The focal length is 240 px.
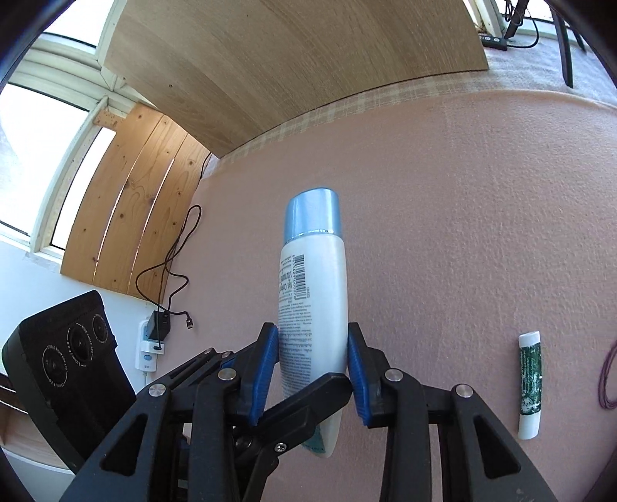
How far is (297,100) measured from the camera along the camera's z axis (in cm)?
30.0

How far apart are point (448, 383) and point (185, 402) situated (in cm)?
15.2

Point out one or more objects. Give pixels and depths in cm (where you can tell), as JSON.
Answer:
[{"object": "small white-and-green tube", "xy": [530, 382]}, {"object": "light-blue cap", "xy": [313, 214], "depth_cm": 12.0}, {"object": "pink felt-covered tabletop", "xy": [482, 216], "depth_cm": 13.8}]

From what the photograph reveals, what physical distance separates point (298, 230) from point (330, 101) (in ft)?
0.924

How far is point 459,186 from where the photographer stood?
0.154m

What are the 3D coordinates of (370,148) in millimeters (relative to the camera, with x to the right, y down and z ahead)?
(64, -125, 221)

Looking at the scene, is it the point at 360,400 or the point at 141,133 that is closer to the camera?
the point at 360,400

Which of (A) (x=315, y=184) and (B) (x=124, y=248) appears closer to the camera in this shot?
(A) (x=315, y=184)

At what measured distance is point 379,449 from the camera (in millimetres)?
137

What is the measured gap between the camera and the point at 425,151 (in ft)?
0.588

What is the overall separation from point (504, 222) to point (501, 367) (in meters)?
0.100

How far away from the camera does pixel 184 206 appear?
0.512 m

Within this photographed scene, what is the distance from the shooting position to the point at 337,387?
90 millimetres

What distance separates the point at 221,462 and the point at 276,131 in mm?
424

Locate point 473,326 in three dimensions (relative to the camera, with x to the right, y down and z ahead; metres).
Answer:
(0.108, 0.039, 0.127)

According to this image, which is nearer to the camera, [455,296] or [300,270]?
[300,270]

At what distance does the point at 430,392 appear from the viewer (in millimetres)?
69

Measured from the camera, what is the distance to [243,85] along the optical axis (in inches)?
11.23
